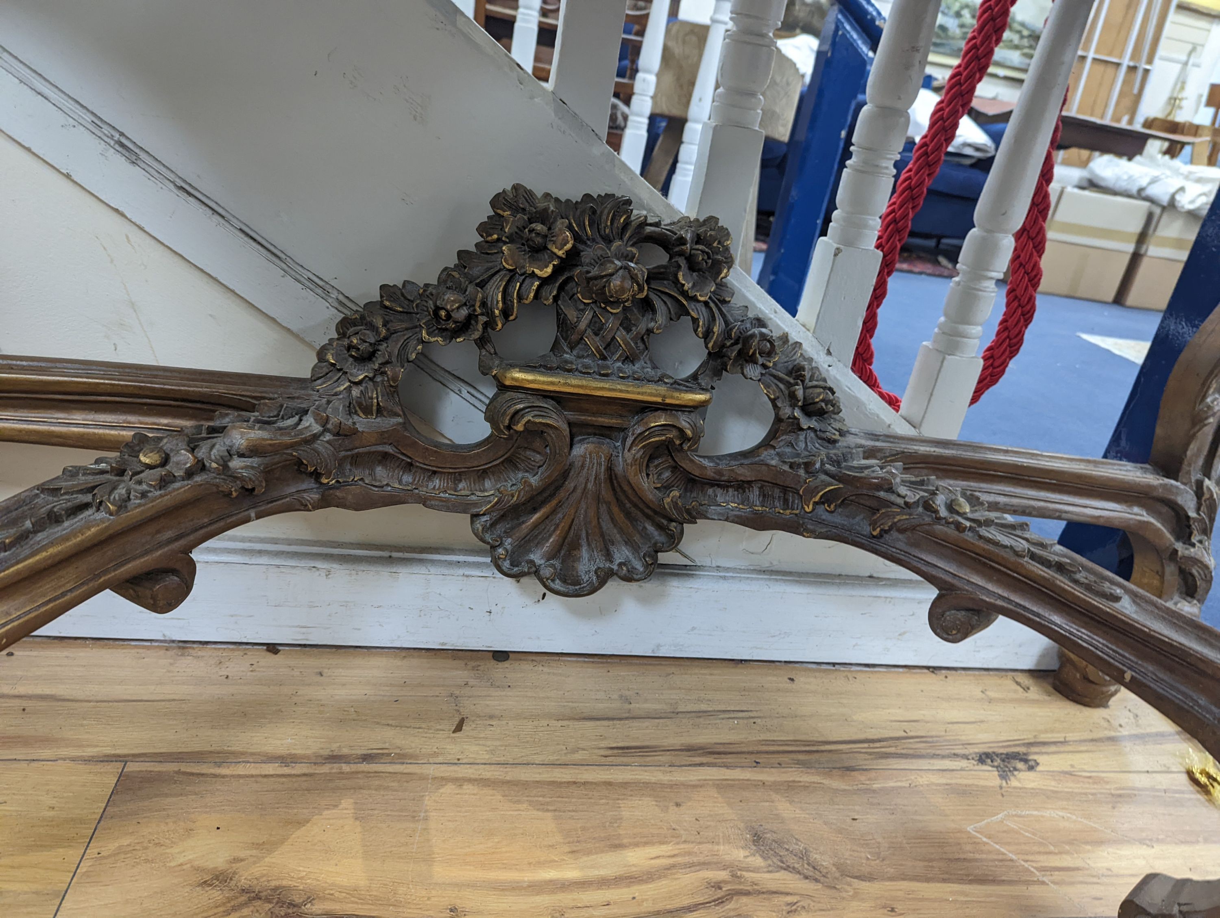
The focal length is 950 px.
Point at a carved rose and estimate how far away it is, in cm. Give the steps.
Pixel: (527, 232)
Opposite edges: (494, 196), (556, 263)
Size in the image = sqrt((556 - 494)**2 + (263 - 196)**2) = 91 px
Actual size ~ 6.7 cm
Distance = focal length * actual size / size in the image = 950 * 6.7 / 91 = 69.9 cm
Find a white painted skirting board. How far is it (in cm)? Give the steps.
Pixel: (545, 621)
Opposite edges: (55, 621), (1051, 650)
Size in the image = sqrt((1051 - 55)**2 + (650 - 621)**2) = 996 px
Actual size ~ 95.3 cm
Distance = focal length * actual size / size in the image = 950 * 95.3 / 996 = 90.9 cm
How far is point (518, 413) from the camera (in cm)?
70.1
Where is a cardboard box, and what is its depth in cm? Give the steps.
Pixel: (1092, 243)
Opposite edges: (1058, 294), (1123, 198)
Size in the image = sqrt((1123 - 1058)**2 + (294 - 198)**2) = 116 px
Actual size ~ 36.2 cm
Distance = focal length * actual size / size in the image = 950 * 36.2 / 116 = 296.5 cm
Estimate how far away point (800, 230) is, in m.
1.730
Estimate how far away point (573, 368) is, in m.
0.707
